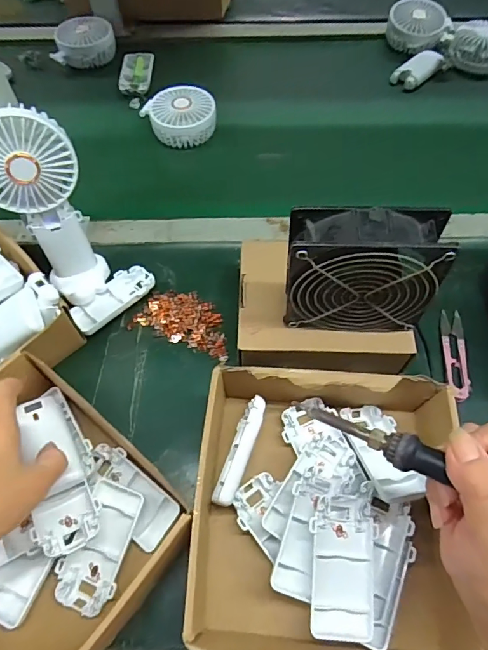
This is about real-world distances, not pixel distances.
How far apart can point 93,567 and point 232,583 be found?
0.373 ft

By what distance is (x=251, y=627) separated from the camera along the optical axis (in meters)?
0.348

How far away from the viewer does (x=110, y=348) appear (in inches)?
18.44

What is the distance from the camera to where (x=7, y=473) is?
11.68 inches

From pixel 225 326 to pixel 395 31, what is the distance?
60.7 centimetres

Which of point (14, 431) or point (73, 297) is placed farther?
point (73, 297)

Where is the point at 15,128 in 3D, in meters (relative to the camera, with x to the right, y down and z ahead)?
(-0.185, -0.159, 0.363)

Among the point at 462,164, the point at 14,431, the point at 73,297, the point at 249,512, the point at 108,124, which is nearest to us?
the point at 14,431

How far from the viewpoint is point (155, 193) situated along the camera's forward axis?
0.624m

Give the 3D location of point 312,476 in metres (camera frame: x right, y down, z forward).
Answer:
(0.055, 0.122, 0.360)

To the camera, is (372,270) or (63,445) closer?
(372,270)

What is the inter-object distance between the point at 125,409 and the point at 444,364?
0.321 metres

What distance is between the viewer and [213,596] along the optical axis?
1.174 feet

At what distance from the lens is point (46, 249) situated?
454mm

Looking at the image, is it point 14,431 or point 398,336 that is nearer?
point 14,431

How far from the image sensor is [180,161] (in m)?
0.624

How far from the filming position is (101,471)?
0.400 meters

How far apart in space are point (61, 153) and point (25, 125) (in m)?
0.034

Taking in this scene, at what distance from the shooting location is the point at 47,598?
0.353 m

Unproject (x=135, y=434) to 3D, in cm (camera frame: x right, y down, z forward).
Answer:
(-10.3, 10.4, 42.4)

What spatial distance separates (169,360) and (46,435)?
0.443ft

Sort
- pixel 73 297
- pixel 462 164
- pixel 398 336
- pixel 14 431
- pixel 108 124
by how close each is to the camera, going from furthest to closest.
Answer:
pixel 462 164, pixel 108 124, pixel 73 297, pixel 398 336, pixel 14 431

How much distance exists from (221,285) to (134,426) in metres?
0.179
